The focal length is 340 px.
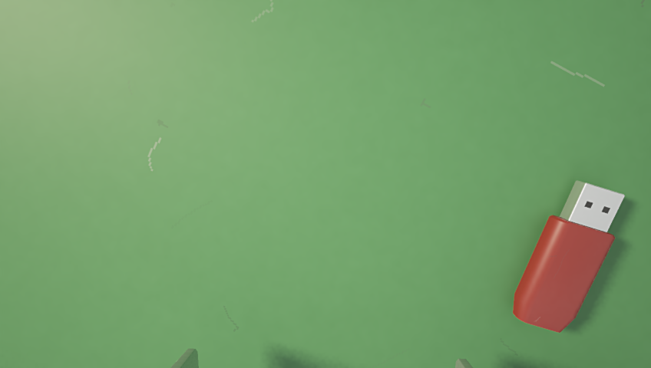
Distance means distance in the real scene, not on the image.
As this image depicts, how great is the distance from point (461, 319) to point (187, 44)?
0.399ft

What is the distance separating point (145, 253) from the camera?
0.370 ft

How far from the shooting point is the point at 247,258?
11.2cm

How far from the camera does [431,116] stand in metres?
0.101

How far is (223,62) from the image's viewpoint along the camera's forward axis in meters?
0.100

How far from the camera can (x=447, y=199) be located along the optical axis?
0.106 m

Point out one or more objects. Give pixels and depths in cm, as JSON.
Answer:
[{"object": "plug", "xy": [567, 258], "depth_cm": 10.0}]

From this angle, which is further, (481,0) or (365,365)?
(365,365)

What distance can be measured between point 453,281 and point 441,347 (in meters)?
0.024

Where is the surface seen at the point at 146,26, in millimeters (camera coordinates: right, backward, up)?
(-52, -99, 46)

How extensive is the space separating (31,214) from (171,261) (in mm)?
48

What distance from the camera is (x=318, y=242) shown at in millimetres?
110

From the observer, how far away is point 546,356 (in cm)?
11.5

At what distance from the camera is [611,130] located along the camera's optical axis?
0.100 m

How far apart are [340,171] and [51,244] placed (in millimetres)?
98

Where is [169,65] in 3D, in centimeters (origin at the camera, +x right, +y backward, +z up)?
(-4.6, -10.1, 3.5)
